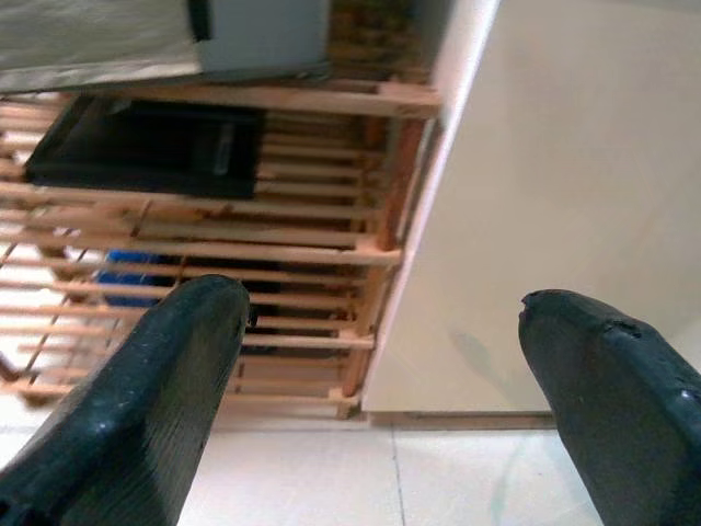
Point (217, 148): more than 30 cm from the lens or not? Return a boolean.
True
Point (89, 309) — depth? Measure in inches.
29.8 in.
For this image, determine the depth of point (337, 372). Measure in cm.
87.4 cm.
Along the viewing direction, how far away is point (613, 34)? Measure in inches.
12.7 in.
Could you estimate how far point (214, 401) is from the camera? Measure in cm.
8.6 cm.
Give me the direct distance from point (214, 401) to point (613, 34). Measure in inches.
14.7 in.
